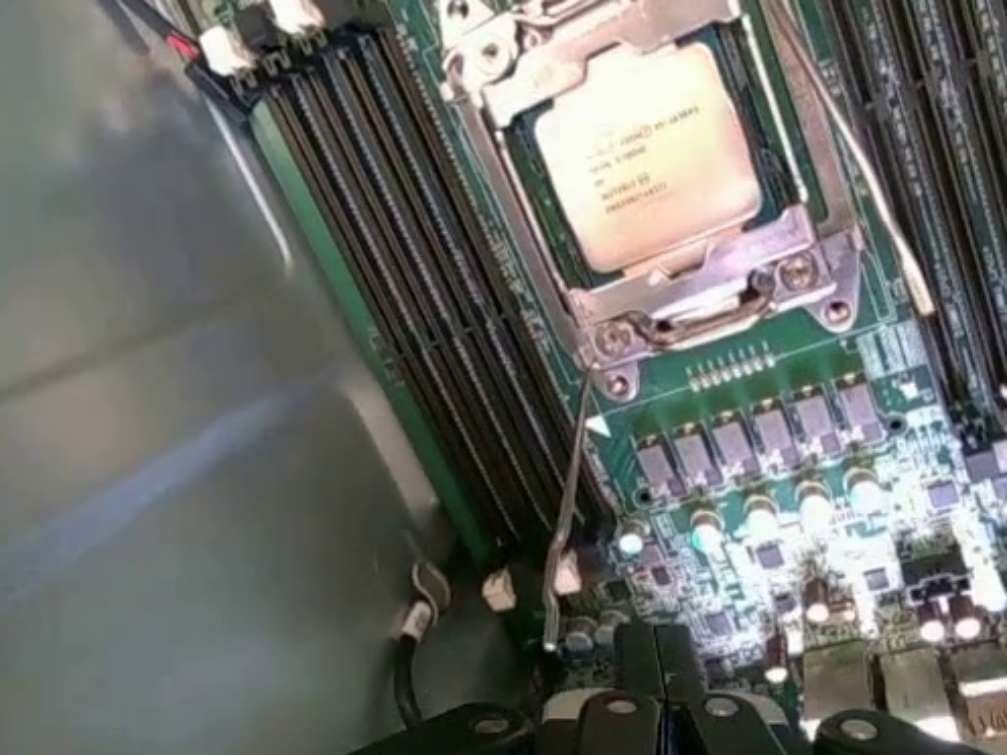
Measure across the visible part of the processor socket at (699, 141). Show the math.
Real size ≈ 7.7 cm
Edge pixels: (501, 204), (820, 104)
Apparent size = √((820 − 501)² + (204 − 104)²) = 334 px
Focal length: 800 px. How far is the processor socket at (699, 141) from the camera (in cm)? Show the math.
Depth = focal length × real size / apparent size = 800 × 7.7 / 334 = 18.4 cm
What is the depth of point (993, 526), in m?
0.20
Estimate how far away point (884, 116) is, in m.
0.17
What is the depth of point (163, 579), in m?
0.15
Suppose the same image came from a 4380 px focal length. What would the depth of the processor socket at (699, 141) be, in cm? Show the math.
Depth = focal length × real size / apparent size = 4380 × 7.7 / 334 = 101.0 cm
